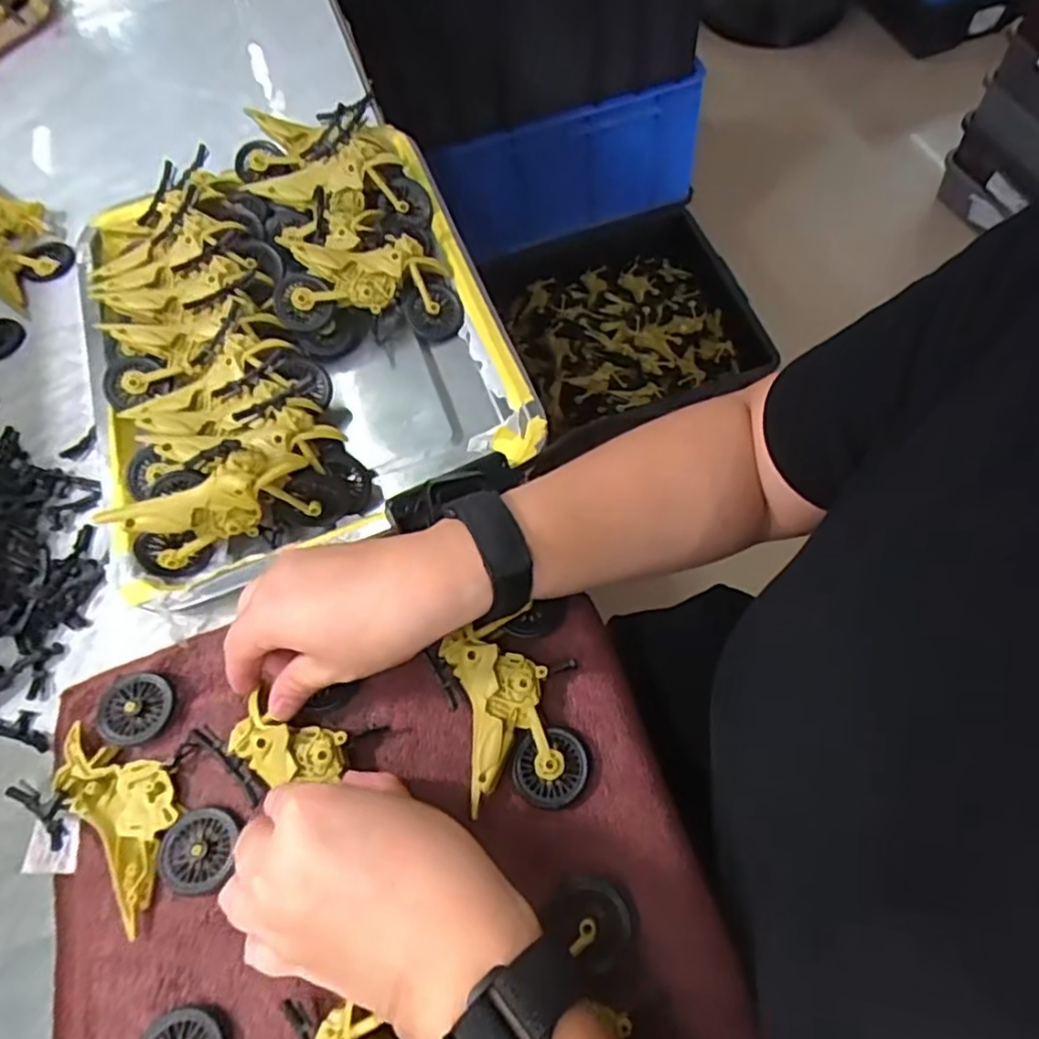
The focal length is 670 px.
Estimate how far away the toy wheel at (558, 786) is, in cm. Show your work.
Endpoints: (551, 727), (551, 810)
Actual span ≈ 4.1 cm
Span in pixels = 810 − 727 = 83 px
Depth = focal length × actual span ÷ span in pixels = 670 × 4.1 ÷ 83 = 33.1 cm
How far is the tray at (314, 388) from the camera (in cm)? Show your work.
Endpoints: (94, 518), (501, 325)
Actual span ≈ 29.8 cm
Span in pixels = √((501 − 94)² + (518 − 325)²) = 450 px
Depth = focal length × actual span ÷ span in pixels = 670 × 29.8 ÷ 450 = 44.4 cm
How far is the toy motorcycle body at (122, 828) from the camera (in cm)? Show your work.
Endpoints: (77, 721), (133, 941)
Actual span ≈ 11.2 cm
Span in pixels = √((133 − 77)² + (941 − 721)²) = 227 px
Depth = focal length × actual span ÷ span in pixels = 670 × 11.2 ÷ 227 = 33.1 cm
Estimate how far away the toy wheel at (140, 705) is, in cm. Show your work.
Endpoints: (96, 709), (175, 708)
Actual span ≈ 4.1 cm
Span in pixels = √((175 − 96)² + (709 − 708)²) = 79 px
Depth = focal length × actual span ÷ span in pixels = 670 × 4.1 ÷ 79 = 34.8 cm
